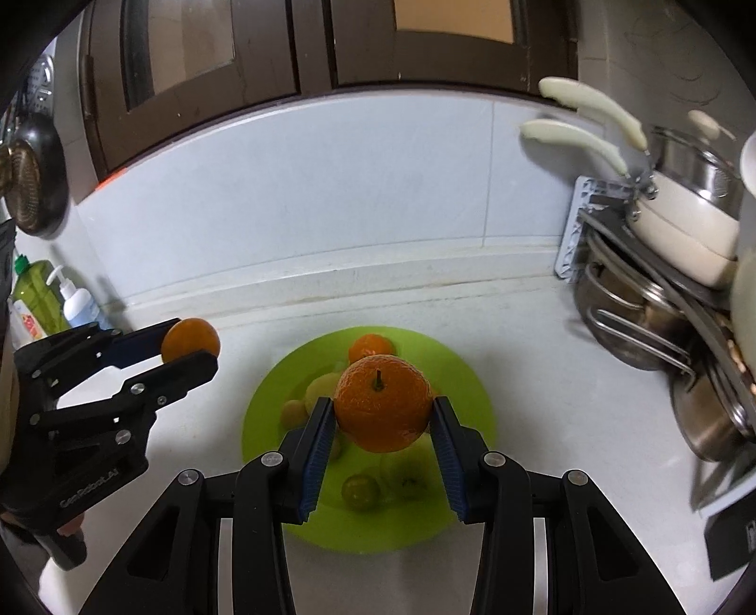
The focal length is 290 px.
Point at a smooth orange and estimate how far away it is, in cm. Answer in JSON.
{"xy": [382, 398], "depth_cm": 10.2}
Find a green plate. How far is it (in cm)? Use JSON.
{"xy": [397, 524], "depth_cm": 17.6}
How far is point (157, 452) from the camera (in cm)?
22.8
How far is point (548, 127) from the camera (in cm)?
22.2
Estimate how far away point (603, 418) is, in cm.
22.5
